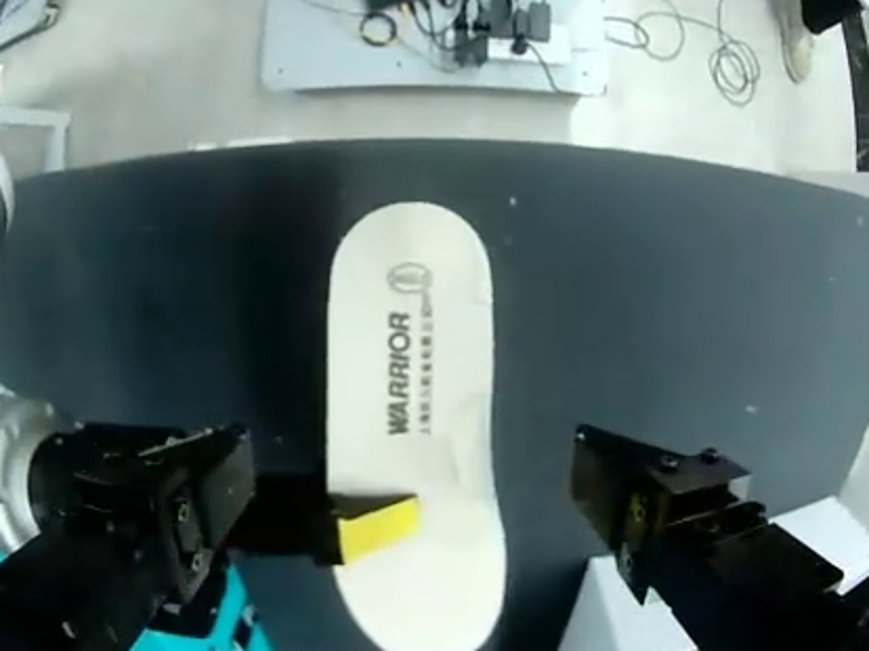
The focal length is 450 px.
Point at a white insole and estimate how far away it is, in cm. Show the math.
Location: (412, 299)
Endpoints: (328, 439), (489, 431)
Size in pixels = sqrt((489 - 328)**2 + (439 - 431)**2) = 161 px
Physical size ~ 6.8 cm
Depth = focal length * physical size / size in pixels = 450 * 6.8 / 161 = 19.0 cm
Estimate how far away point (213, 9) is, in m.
0.954
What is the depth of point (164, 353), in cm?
35.5
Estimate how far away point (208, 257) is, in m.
0.331
